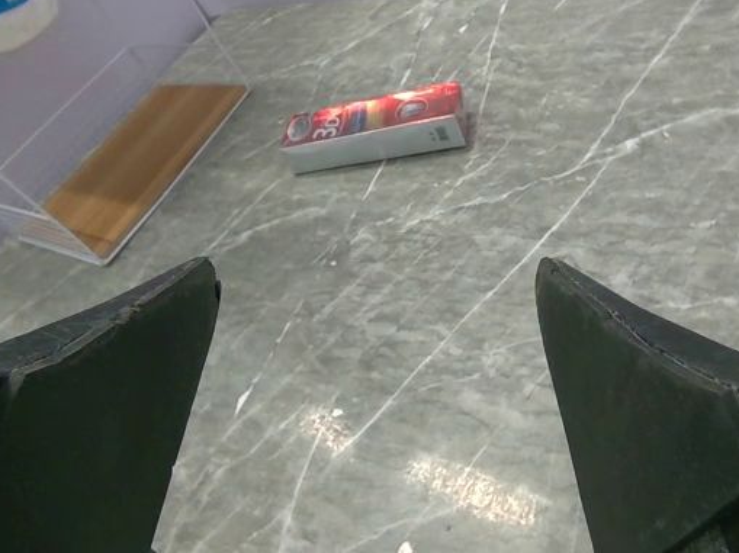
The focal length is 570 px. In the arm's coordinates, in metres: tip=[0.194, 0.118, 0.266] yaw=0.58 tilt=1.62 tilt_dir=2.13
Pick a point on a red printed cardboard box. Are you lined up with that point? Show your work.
Red printed cardboard box: pixel (417, 121)
Going straight down, the gripper lands at: (544, 525)
Gap right in the image ~ -0.058 m
Gap up in the image ~ 0.346 m
Image right, in the arm's axes = (cos(yaw), sin(yaw)) = (cos(0.58), sin(0.58)) = (0.836, 0.548)
Image up, in the arm's axes = (-sin(yaw), cos(yaw)) = (-0.548, 0.836)
Move = gap right * image right + gap up * image up = -0.058 * (0.836, 0.548) + 0.346 * (-0.548, 0.836) = (-0.238, 0.257) m
New position = tip + move = (0.194, 0.118) + (-0.238, 0.257) = (-0.044, 0.375) m
Length of the move = sqrt((-0.238)**2 + 0.257**2) = 0.350 m
Lined up (within 0.02 m)? 0.350 >= 0.02, so no
